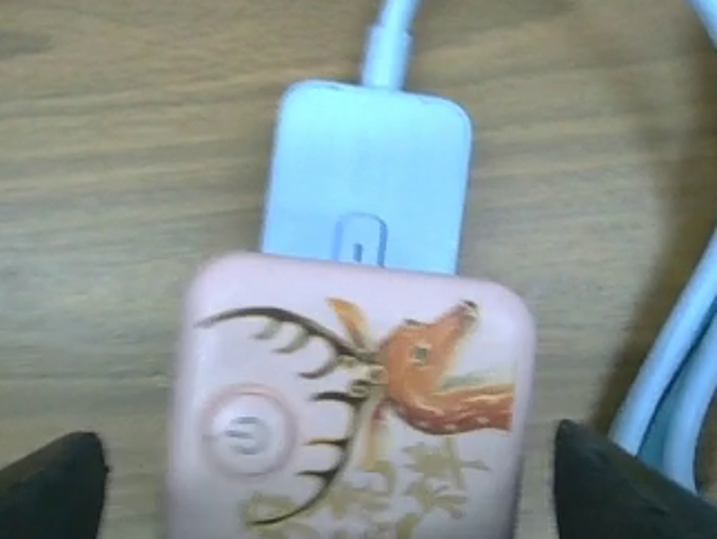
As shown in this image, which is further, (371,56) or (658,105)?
(658,105)

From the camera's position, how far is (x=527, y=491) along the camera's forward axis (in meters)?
0.220

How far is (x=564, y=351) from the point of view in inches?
8.82

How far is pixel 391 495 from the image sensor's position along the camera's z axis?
5.17 inches

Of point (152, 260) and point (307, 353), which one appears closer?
point (307, 353)

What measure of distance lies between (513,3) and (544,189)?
0.161ft

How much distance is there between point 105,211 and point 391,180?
2.96 inches

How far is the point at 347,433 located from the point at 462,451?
0.058 ft

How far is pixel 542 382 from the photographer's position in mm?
223

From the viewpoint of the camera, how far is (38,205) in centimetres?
22.1

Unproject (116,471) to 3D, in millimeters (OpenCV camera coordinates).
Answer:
(-60, 50, 215)

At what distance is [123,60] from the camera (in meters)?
0.226

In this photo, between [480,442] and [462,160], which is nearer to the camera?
[480,442]

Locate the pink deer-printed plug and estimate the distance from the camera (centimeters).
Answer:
(349, 442), 13.2 centimeters

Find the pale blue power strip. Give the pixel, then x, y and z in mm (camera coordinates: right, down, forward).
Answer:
[369,165], at (2, -23, 196)

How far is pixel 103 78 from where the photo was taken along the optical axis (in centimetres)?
22.5

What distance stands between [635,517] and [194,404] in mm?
66

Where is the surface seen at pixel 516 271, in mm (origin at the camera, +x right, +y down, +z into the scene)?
(40, 1, 226)

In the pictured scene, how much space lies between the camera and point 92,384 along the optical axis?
217 mm
